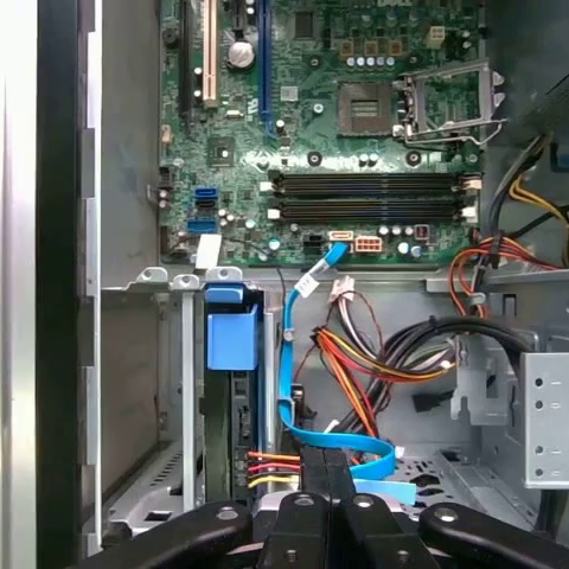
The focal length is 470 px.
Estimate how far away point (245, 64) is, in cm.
35.6
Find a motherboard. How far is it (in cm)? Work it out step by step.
Location: (326, 121)
Endpoints: (161, 133), (485, 133)
Apparent size = 485 - 161 = 324 px
Physical size ~ 24.3 cm
Distance from the camera = focal length * physical size / apparent size = 470 * 24.3 / 324 = 35.2 cm
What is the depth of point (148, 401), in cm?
34.7
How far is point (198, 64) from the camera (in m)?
0.358
